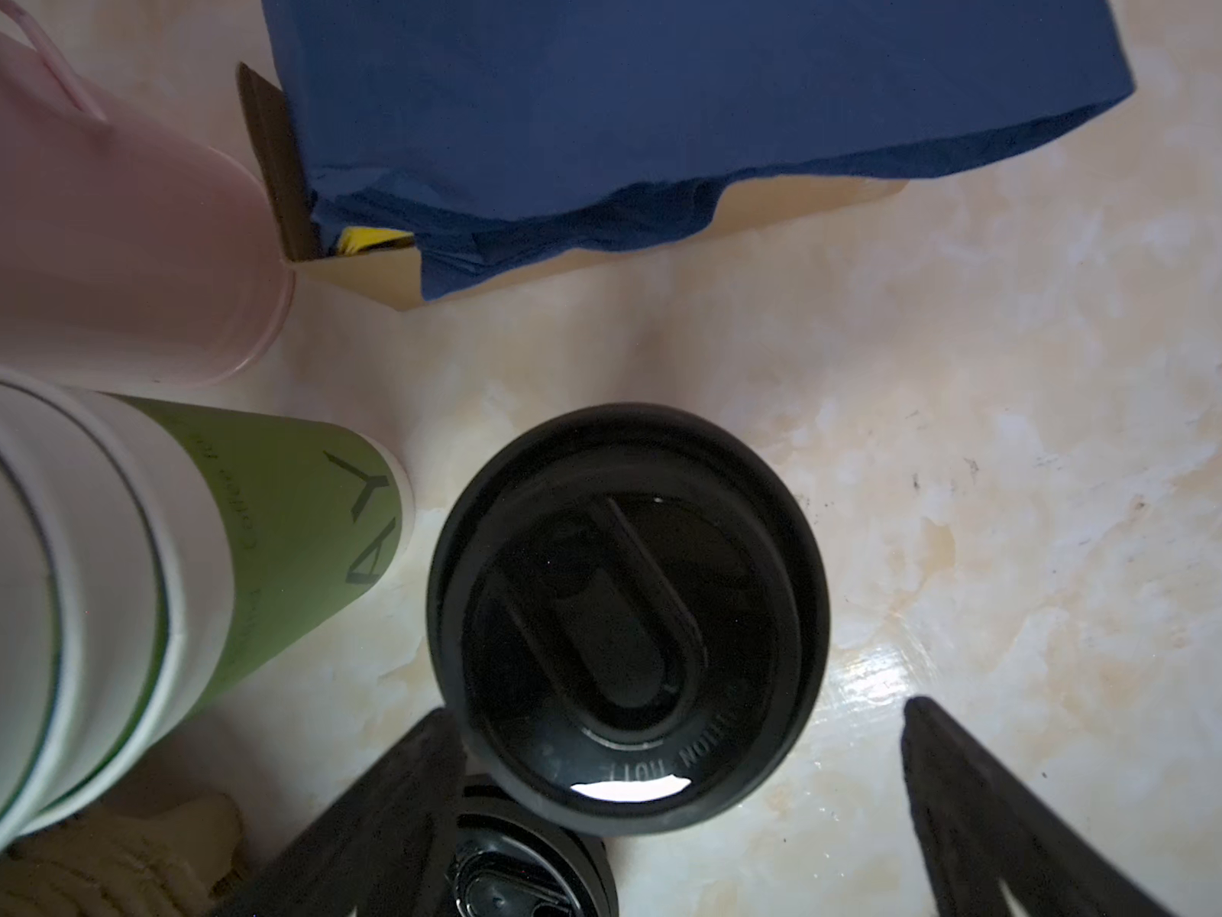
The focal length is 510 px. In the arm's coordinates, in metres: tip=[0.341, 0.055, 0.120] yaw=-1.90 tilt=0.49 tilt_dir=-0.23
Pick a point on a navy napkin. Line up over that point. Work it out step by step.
Navy napkin: pixel (681, 105)
Spot straight below the gripper: (687, 714)
Offset right in the image ~ -0.003 m
Offset up in the image ~ 0.128 m
Image right, in the arm's axes = (cos(yaw), sin(yaw)) = (cos(-1.90), sin(-1.90)) = (-0.323, -0.946)
Image up, in the arm's axes = (-sin(yaw), cos(yaw)) = (0.946, -0.323)
Move = offset right * image right + offset up * image up = -0.003 * (-0.323, -0.946) + 0.128 * (0.946, -0.323) = (0.122, -0.039) m
Target = tip + move = (0.341, 0.055) + (0.122, -0.039) = (0.463, 0.016) m
Distance to move = sqrt(0.122**2 + (-0.039)**2) = 0.128 m
Lined up before moving (within 0.02 m)? 0.128 >= 0.02, so no
